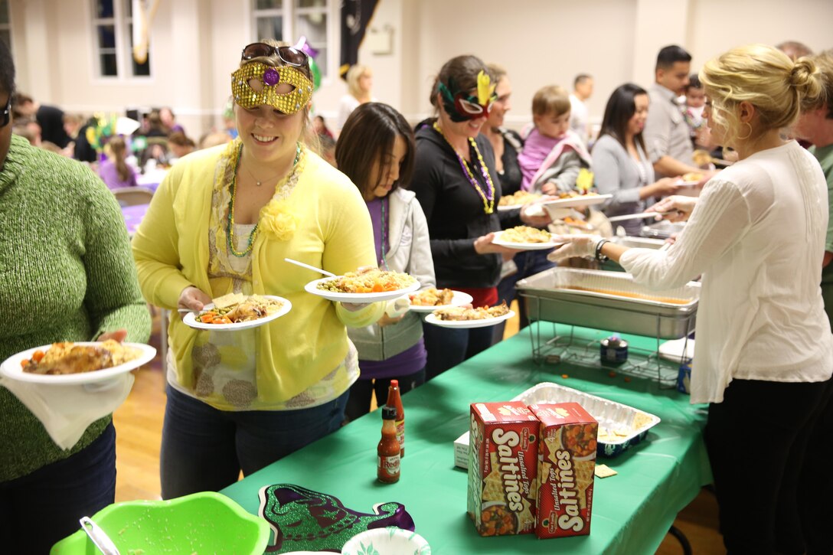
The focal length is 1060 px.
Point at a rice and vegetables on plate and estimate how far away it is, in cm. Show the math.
Pixel: (78, 357)
Opposite edges: (20, 364), (139, 351)
Size in pixels = sqrt((139 - 20)^2 + (364 - 351)^2) = 120 px
Physical size: about 18.6 cm
Distance from the camera = focal length * physical size / size in pixels = 1060 * 18.6 / 120 = 164.3 cm
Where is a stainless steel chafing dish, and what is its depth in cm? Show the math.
Pixel: (607, 306)
Opposite edges: (517, 288), (696, 314)
Size in pixels = sqrt((696 - 517)^2 + (314 - 288)^2) = 181 px
Physical size: about 45.9 cm
Distance from the camera = focal length * physical size / size in pixels = 1060 * 45.9 / 181 = 268.8 cm
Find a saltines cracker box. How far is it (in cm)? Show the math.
Pixel: (566, 469)
Opposite edges: (564, 536), (566, 403)
Size in pixels = sqrt((566 - 564)^2 + (536 - 403)^2) = 133 px
Physical size: about 23.7 cm
Distance from the camera = focal length * physical size / size in pixels = 1060 * 23.7 / 133 = 188.9 cm
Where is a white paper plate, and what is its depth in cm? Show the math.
Pixel: (357, 295)
Opposite edges: (304, 289), (416, 290)
Size in pixels = sqrt((416 - 304)^2 + (290 - 289)^2) = 112 px
Physical size: about 21.2 cm
Distance from the camera = focal length * physical size / size in pixels = 1060 * 21.2 / 112 = 200.6 cm
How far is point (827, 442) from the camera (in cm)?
277.4
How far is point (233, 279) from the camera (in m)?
2.129
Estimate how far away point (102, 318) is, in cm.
193.3
